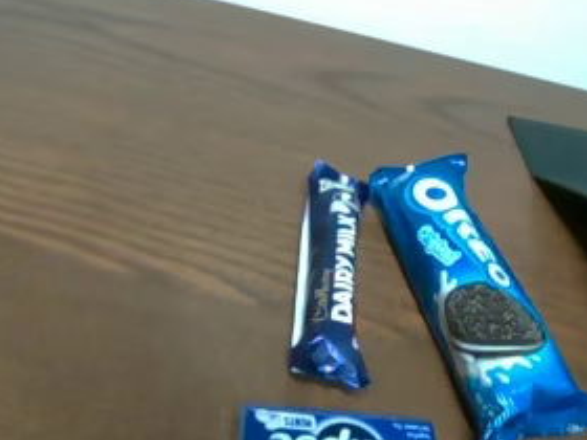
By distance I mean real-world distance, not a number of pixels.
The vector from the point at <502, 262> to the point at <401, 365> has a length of 70 mm.
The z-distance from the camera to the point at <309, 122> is 471 mm.
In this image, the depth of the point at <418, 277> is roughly 342 mm.
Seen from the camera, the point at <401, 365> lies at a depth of 315 mm.
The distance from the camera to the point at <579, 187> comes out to 460 mm.
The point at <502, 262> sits 328 mm from the camera.
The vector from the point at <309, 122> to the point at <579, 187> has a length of 187 mm.
